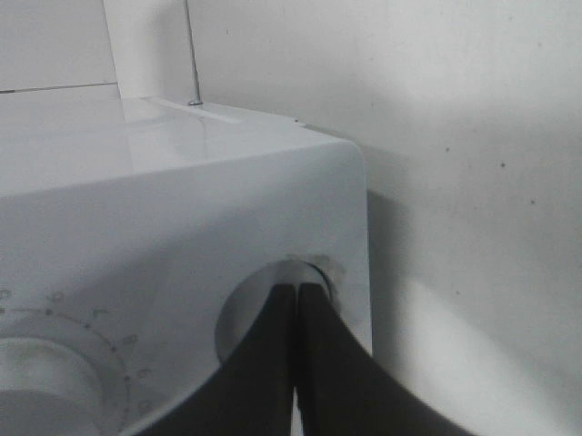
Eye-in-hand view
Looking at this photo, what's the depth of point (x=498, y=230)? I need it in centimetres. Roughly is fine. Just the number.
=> 11
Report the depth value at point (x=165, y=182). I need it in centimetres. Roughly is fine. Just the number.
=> 10
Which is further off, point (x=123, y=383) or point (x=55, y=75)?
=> point (x=55, y=75)
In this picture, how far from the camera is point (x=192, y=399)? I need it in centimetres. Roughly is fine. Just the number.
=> 7
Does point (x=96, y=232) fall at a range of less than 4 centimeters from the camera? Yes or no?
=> no
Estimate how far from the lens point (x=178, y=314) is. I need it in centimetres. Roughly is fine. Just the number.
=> 11
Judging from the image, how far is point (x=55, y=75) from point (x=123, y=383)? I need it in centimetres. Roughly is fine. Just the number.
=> 74
